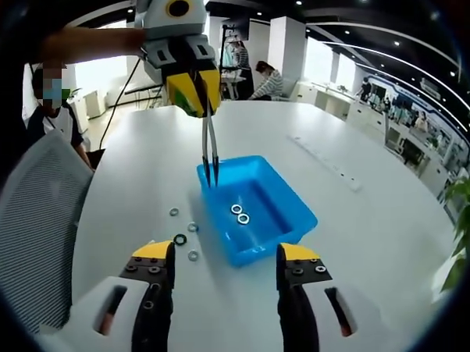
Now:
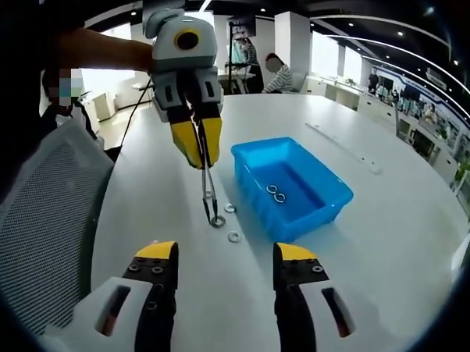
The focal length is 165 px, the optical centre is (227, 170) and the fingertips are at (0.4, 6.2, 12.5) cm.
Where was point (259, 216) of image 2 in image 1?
[219, 237]
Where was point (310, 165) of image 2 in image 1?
[278, 187]
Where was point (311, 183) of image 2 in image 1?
[279, 204]
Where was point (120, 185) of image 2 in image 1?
[100, 192]
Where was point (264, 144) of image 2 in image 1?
[232, 163]
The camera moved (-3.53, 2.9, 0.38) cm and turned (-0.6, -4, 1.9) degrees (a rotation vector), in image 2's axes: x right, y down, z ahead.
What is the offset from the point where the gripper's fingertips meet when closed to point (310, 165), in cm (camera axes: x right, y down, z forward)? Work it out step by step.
Match in image 1: (278, 187)
Lens distortion: too large to triangulate
Estimated depth ≈ 24.8 cm
Right of the camera ≈ 13.6 cm
Down from the camera ≈ -0.8 cm
Offset = (right, down, depth) − fingertips = (13.6, -0.8, 24.8) − (0.4, 6.2, 12.5) = (13.2, -7.0, 12.3) cm
Between the fingers? no
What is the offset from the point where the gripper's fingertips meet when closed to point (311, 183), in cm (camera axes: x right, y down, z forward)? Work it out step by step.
Match in image 1: (279, 204)
Lens distortion: too large to triangulate
Estimated depth ≈ 24.7 cm
Right of the camera ≈ 13.9 cm
Down from the camera ≈ 2.0 cm
Offset = (right, down, depth) − fingertips = (13.9, 2.0, 24.7) − (0.4, 6.2, 12.5) = (13.5, -4.2, 12.2) cm
Between the fingers? no
